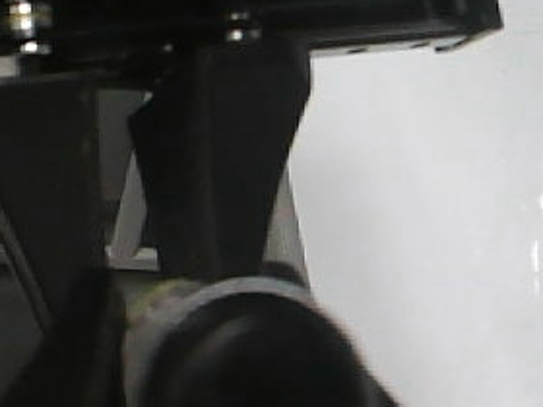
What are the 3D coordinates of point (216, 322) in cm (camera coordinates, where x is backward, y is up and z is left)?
(-7.4, -0.9, 0.4)

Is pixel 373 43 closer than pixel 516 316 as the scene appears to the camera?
Yes

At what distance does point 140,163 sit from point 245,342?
92 millimetres

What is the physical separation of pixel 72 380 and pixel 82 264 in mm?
70

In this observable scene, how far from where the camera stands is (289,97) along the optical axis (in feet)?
0.53

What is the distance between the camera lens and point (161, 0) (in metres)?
0.15

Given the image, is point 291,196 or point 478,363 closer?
point 478,363

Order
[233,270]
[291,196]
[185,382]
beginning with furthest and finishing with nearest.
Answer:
1. [291,196]
2. [233,270]
3. [185,382]

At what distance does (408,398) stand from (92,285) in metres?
0.28

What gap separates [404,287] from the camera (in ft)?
1.31

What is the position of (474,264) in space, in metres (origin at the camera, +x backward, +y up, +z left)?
(-0.386, -0.023, -0.078)

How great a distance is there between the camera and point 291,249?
421mm

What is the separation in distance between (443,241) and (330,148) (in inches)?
3.28

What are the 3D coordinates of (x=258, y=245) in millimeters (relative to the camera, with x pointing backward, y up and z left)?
(-156, -7, 2)

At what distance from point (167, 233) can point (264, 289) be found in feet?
0.26

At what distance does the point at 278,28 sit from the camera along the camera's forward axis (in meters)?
0.17

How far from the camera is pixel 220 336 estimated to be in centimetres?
7.3

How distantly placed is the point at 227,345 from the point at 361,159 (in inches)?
14.77

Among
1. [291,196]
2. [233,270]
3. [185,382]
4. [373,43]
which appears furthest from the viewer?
[291,196]

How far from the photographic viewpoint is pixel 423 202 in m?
0.41

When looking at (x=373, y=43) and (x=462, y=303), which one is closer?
(x=373, y=43)

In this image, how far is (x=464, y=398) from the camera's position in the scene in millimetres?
363

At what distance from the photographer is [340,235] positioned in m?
0.43
